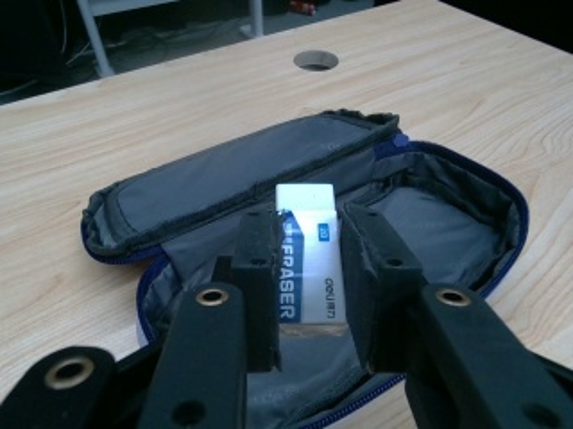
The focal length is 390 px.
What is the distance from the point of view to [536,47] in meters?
0.460

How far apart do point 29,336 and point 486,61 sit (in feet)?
1.602

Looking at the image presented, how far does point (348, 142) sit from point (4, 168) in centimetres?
27.3

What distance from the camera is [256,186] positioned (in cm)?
22.1

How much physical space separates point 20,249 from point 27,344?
73 mm

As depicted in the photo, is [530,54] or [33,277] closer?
[33,277]

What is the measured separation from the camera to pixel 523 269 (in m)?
0.247

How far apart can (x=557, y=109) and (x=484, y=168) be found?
19.9 centimetres

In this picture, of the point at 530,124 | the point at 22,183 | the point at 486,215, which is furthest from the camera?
the point at 530,124

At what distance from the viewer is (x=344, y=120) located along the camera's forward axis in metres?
0.297

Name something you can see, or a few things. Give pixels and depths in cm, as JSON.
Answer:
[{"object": "blue printed sleeve", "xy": [307, 251], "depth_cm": 10.7}]

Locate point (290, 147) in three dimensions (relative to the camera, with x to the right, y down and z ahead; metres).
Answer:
(0.003, -0.046, 0.263)

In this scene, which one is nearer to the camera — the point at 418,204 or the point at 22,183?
the point at 418,204

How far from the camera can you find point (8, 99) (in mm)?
1411

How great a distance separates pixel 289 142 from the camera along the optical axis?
0.895 feet

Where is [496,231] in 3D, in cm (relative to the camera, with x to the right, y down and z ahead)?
(12.8, 1.0, 24.2)

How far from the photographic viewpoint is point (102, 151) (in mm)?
319

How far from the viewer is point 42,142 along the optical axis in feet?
1.066
